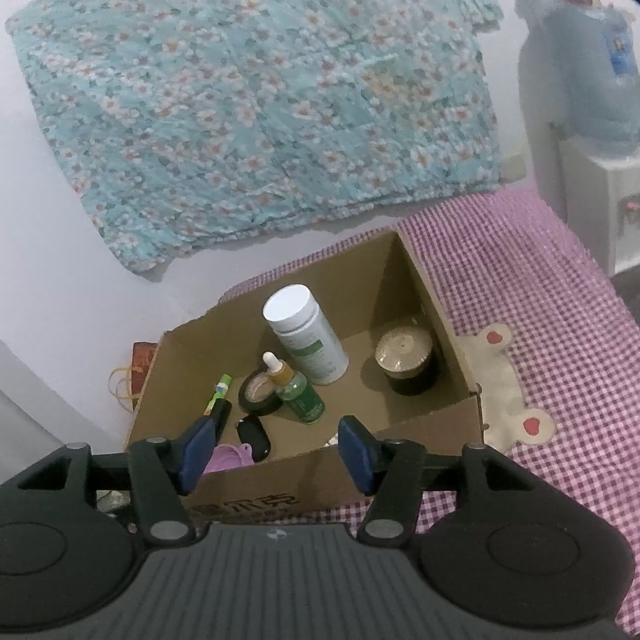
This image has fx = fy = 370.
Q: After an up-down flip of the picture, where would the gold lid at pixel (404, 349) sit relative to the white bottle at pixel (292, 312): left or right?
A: Right.
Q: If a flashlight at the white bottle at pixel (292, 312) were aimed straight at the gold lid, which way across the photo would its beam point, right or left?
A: Right.
